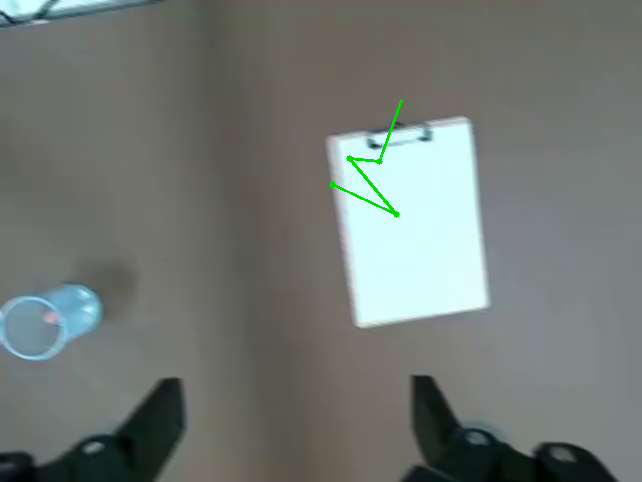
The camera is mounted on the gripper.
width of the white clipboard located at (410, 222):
0.223 m.
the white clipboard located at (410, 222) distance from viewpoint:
0.619 m.
